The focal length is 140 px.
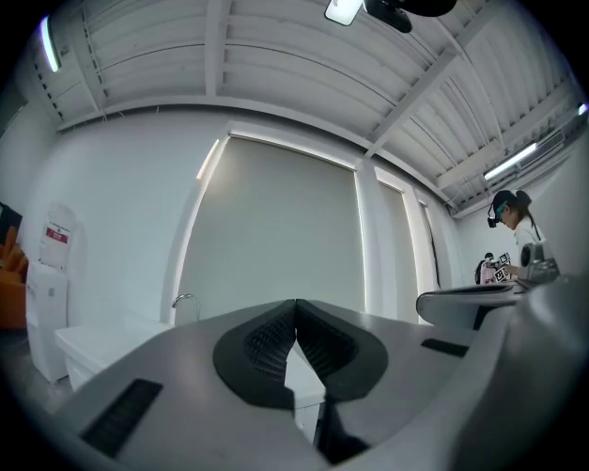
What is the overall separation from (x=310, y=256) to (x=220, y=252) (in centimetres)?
68.1

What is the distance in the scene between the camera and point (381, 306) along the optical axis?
987mm

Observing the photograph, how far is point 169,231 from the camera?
0.71 meters

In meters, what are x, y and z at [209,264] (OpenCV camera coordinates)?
(-0.584, 0.204, 0.887)

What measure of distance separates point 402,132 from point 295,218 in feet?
5.78

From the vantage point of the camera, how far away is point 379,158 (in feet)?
5.48

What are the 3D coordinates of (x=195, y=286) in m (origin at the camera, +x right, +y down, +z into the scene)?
(-0.664, 0.346, 0.817)

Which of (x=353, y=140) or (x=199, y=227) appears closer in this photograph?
(x=199, y=227)

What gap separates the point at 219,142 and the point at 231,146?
0.556 feet

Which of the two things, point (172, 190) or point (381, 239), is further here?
point (381, 239)

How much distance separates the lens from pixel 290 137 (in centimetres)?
130.4

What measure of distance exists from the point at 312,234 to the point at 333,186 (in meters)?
0.62

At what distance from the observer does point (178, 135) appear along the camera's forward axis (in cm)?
89.6

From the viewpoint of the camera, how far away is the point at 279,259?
1044mm

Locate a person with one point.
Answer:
(512, 213)

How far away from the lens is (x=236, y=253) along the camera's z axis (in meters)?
0.96

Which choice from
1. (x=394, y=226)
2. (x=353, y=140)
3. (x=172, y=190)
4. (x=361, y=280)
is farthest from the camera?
(x=394, y=226)

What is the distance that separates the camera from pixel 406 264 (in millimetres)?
1453
